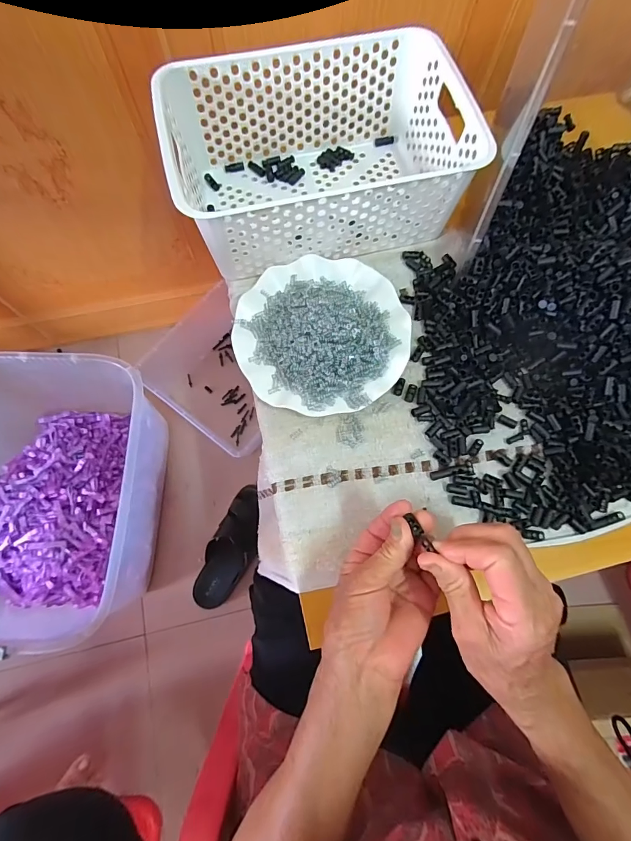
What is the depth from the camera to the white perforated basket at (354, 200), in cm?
44.2
